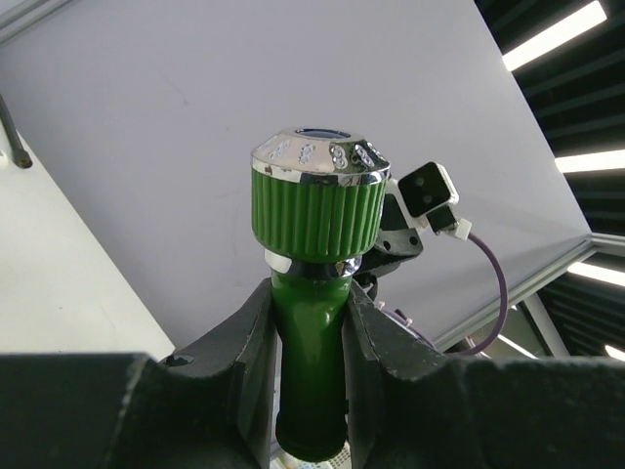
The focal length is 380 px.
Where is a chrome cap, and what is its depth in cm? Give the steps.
Location: (303, 155)
Opposite edges: (252, 152), (386, 160)
Size in the image = sqrt((386 - 252)^2 + (160 - 152)^2) = 134 px
Real size: about 3.7 cm
Depth = focal length * real size / size in the image = 380 * 3.7 / 134 = 10.5 cm
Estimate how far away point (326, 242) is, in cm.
10.1
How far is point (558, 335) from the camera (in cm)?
394.1
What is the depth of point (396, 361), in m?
0.07
